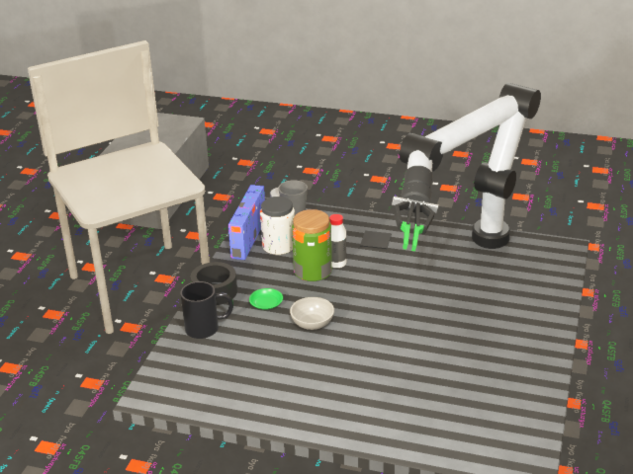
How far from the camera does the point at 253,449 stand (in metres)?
3.148

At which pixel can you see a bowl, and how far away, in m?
(266, 298), 2.356 m

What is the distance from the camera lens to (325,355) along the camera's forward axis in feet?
7.188

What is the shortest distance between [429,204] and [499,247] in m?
0.350

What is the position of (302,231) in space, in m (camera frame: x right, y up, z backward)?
(-0.032, 0.012, -2.340)

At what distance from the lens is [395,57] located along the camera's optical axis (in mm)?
4803

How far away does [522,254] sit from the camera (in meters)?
2.484

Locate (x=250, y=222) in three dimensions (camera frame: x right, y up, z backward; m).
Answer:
(-0.157, 0.034, -2.504)

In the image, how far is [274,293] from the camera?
2362mm

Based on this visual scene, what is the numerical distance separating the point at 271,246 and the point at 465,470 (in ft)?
2.629

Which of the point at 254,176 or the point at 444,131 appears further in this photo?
the point at 254,176

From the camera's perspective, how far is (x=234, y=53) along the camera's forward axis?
5.016 m

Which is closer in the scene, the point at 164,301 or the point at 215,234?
the point at 164,301

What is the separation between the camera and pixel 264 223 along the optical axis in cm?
246.6

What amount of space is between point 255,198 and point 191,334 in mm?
434

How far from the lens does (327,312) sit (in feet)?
7.514

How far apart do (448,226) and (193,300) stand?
694 mm

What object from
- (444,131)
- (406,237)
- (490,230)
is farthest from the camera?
(490,230)
